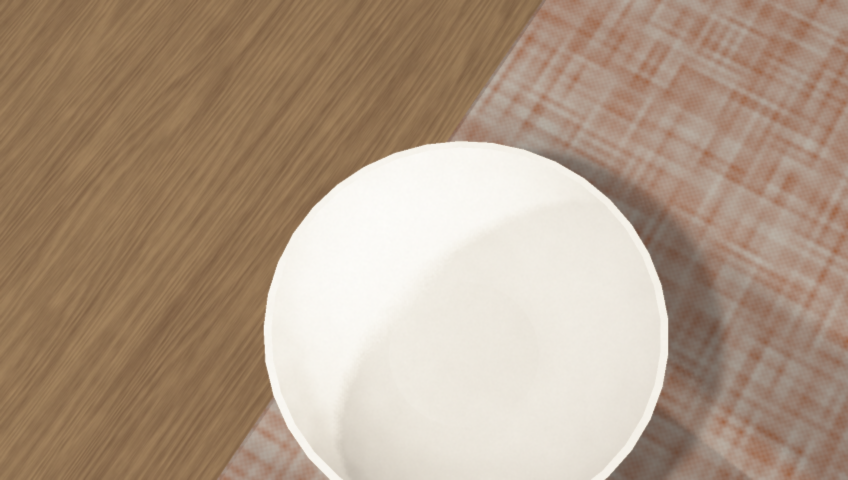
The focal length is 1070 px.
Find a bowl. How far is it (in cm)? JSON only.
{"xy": [466, 322], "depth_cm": 47.7}
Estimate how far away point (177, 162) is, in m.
1.289
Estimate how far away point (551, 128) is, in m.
0.515
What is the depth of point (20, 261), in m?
1.248
